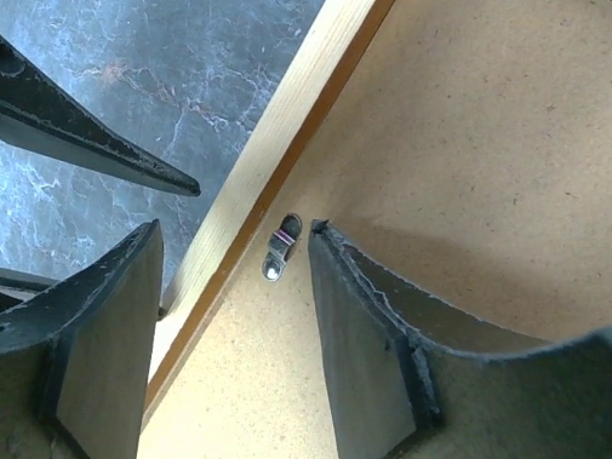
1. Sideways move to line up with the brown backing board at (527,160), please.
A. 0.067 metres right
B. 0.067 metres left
A.
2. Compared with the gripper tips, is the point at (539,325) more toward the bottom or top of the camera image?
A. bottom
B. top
A.
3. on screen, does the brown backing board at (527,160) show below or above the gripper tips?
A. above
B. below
A.
